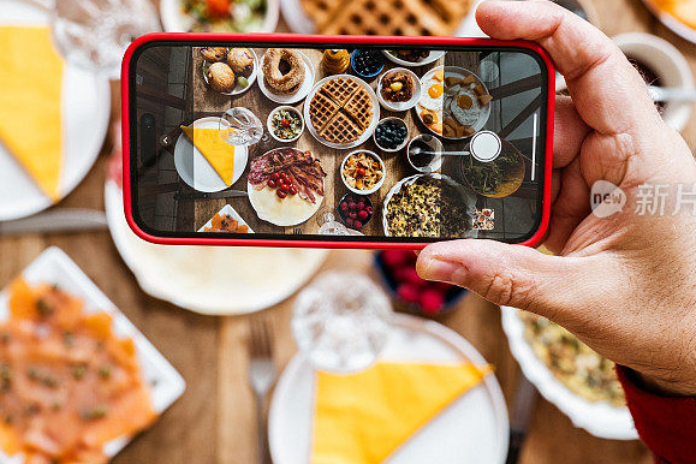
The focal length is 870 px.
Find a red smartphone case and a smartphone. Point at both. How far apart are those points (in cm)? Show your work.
Red smartphone case: pixel (331, 40), depth: about 30.6 cm
Smartphone: pixel (335, 138), depth: about 31.2 cm
Gap across the image: about 3.4 cm
Depth gap = 31.2 - 30.6 = 0.6 cm
Distance = sqrt(gap across the image^2 + depth gap^2) = sqrt(3.4^2 + 0.6^2) = 3.5 cm
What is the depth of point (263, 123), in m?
0.310
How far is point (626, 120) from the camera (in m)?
0.323
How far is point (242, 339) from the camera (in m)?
0.434
